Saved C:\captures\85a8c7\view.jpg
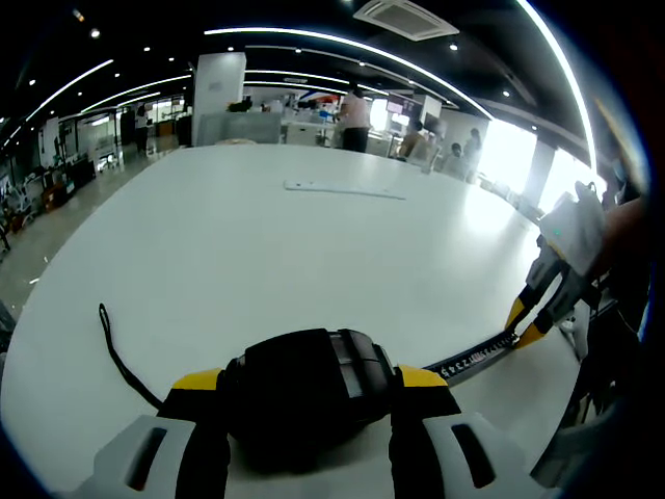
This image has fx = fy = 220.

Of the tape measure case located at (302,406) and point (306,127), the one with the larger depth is point (306,127).
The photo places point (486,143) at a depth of 3482 millimeters.
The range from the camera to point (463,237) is 401 millimeters.
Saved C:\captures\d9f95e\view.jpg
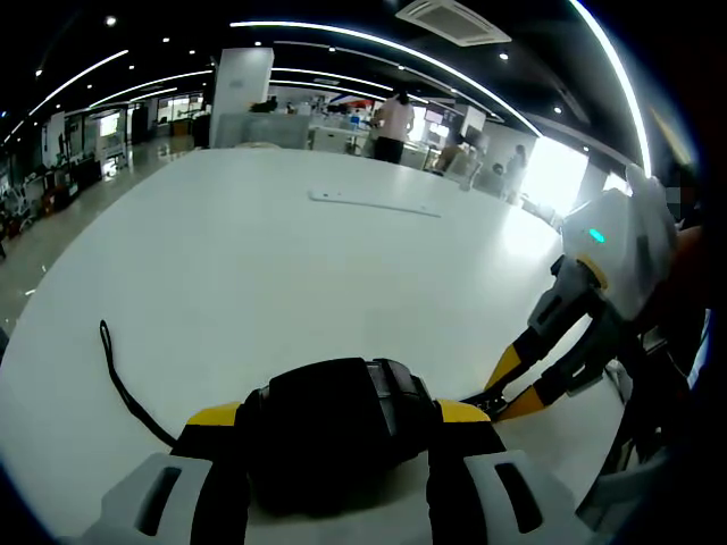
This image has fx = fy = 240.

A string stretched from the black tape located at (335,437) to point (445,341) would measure 180 millimeters.
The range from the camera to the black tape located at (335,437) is 64 millimeters.
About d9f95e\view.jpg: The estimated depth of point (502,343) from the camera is 228 millimeters.
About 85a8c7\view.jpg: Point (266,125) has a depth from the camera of 938 millimeters.
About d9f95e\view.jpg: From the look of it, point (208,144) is 3679 millimeters from the camera.
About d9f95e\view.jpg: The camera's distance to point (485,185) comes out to 3269 millimeters.
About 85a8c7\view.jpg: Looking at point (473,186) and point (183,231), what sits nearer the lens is point (183,231).
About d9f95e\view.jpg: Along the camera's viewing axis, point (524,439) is 137 millimeters out.
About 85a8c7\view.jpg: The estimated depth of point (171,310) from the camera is 169 millimeters.
